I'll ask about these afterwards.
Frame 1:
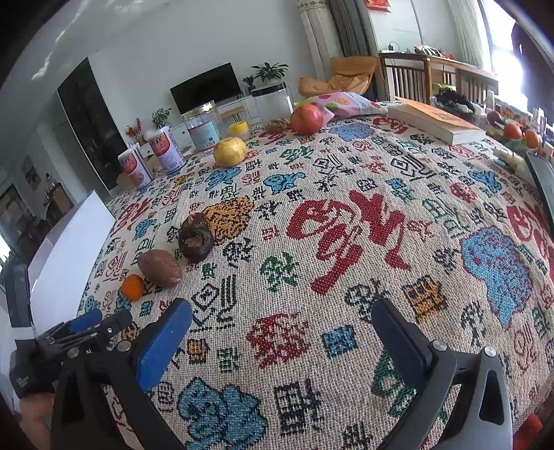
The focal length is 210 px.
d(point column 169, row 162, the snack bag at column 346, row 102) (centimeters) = 45.1
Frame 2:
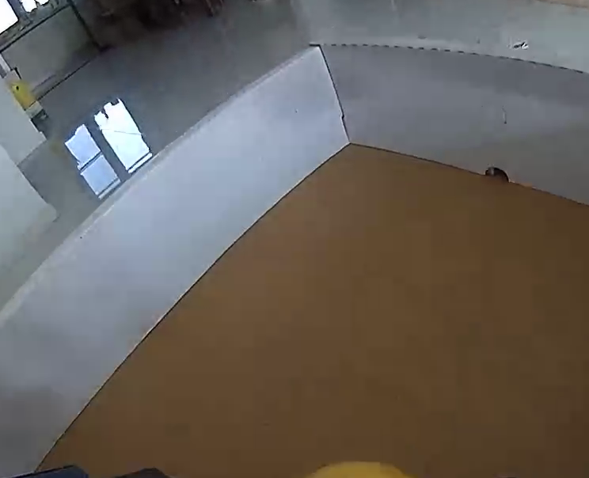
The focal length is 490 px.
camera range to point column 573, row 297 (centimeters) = 23.6
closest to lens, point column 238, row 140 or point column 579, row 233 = point column 579, row 233
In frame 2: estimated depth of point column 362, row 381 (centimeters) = 24.3
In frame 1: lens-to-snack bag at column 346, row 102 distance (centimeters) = 40.3
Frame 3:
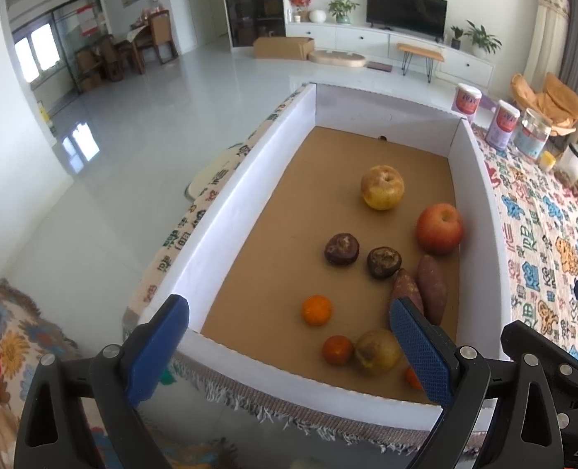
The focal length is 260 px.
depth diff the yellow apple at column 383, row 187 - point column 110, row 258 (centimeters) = -72.5
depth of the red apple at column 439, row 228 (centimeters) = 27.9
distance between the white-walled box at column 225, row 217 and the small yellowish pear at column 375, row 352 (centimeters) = 19.8
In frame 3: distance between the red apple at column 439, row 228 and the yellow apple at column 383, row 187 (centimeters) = 9.3
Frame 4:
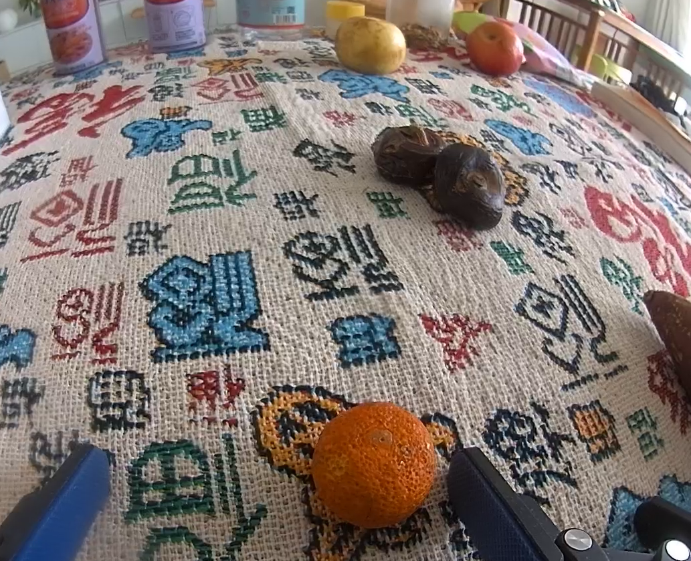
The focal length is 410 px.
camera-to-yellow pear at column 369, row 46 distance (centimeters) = 31.2
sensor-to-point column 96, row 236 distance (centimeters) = 16.0
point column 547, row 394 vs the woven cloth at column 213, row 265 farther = woven cloth at column 213, row 265
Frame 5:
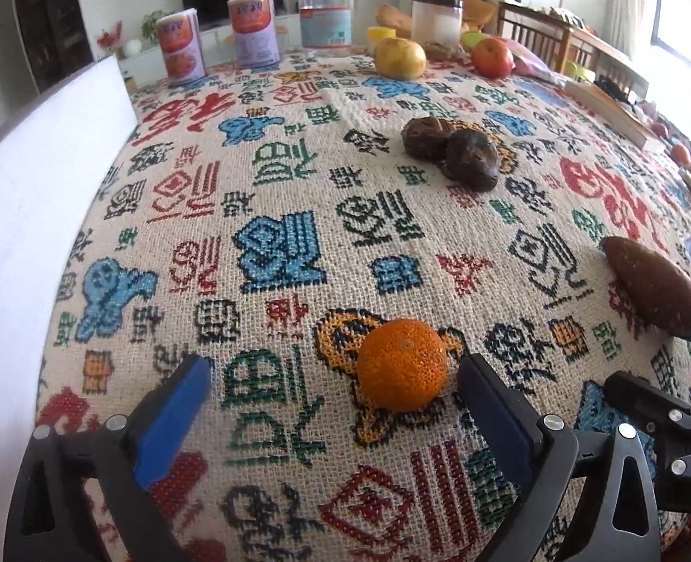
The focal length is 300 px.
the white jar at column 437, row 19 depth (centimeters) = 33.2
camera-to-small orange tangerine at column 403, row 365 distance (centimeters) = 9.2
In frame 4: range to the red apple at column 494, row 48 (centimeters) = 38.3
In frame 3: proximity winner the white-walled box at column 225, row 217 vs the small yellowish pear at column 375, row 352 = small yellowish pear
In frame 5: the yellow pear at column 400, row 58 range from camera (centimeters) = 27.3
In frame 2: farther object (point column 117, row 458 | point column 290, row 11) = point column 290, row 11
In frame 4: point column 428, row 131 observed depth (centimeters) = 21.2
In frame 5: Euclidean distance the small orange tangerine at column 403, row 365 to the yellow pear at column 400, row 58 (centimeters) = 33.2
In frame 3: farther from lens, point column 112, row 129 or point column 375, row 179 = point column 112, row 129
